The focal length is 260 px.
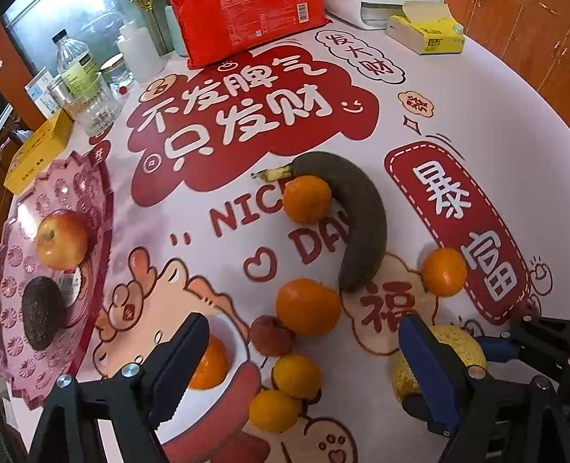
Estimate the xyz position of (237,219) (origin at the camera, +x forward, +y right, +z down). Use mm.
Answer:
(240, -44, -12)

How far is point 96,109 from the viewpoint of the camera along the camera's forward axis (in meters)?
0.309

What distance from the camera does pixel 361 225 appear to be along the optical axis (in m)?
0.198

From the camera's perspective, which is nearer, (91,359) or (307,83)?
(91,359)

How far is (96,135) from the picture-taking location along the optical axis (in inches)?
13.47

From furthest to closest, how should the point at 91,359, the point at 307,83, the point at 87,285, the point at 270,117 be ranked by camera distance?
the point at 307,83 → the point at 270,117 → the point at 87,285 → the point at 91,359

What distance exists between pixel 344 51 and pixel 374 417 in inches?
19.30

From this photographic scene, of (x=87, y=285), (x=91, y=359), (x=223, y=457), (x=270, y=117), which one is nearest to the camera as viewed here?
(x=223, y=457)

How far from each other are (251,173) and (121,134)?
248 millimetres

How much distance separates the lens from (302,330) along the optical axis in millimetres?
164

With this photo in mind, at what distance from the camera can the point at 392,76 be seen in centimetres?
32.0

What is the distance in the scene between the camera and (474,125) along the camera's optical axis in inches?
10.67

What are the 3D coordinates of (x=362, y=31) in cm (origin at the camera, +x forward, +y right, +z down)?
(39.9, 14.5, -40.5)

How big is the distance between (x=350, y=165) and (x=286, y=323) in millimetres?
143

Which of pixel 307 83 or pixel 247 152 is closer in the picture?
pixel 247 152

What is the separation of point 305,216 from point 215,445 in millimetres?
206

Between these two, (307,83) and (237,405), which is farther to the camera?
(307,83)

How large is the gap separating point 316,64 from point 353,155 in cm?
20.1

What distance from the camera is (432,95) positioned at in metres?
0.299

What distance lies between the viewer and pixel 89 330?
13.8 cm

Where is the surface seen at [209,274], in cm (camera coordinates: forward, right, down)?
(22.0, -6.5, 3.6)

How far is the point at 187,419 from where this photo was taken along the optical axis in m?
0.167

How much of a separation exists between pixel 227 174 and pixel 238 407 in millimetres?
218
